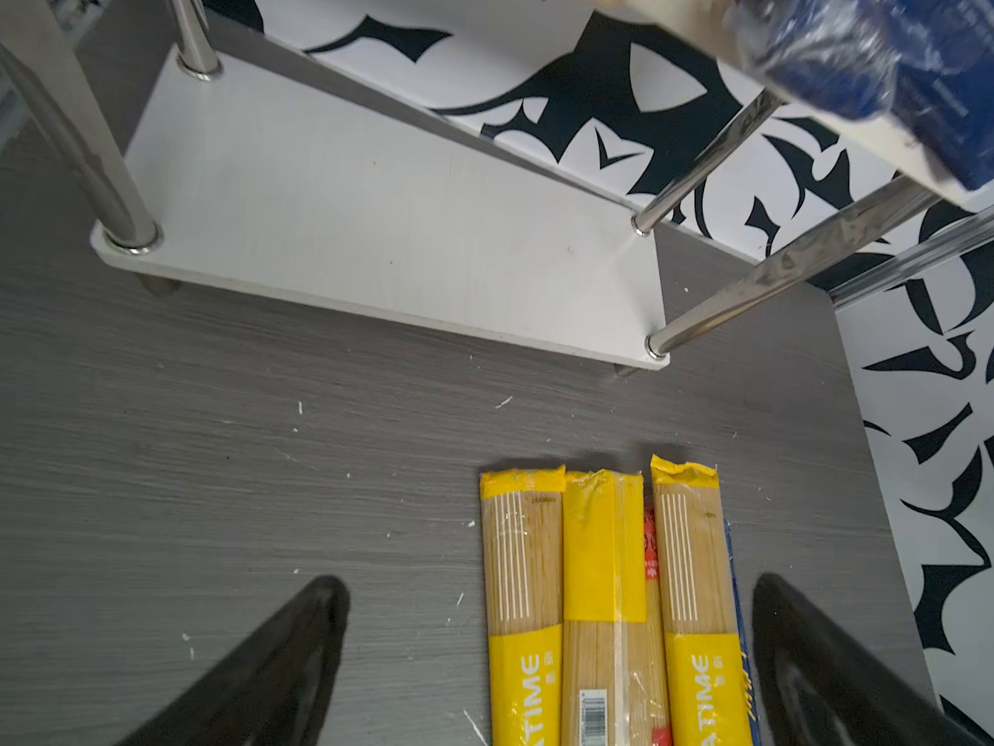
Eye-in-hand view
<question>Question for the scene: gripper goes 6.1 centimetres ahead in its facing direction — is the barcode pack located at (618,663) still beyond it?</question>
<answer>Yes</answer>
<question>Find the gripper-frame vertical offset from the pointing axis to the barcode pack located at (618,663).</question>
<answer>Down: 28.1 centimetres</answer>
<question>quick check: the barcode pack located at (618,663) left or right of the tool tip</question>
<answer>Right</answer>
